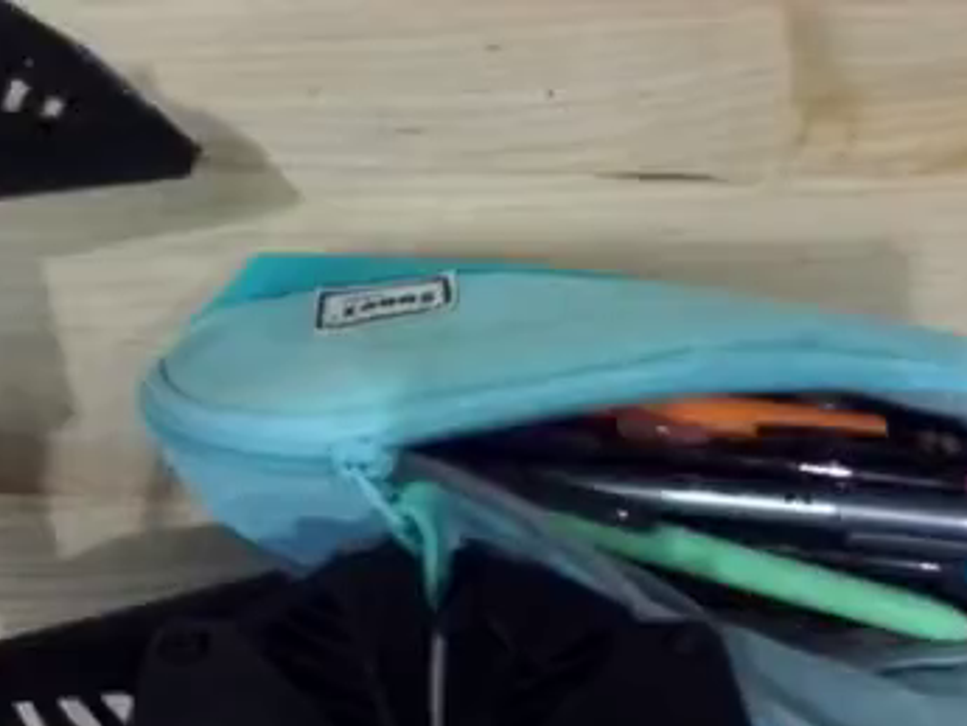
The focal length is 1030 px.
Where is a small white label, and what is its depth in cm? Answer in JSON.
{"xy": [348, 306], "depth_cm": 22.4}
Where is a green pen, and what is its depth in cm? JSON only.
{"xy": [786, 578], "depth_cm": 23.7}
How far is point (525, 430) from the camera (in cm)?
24.5
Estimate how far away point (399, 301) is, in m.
0.22
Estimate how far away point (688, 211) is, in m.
0.28
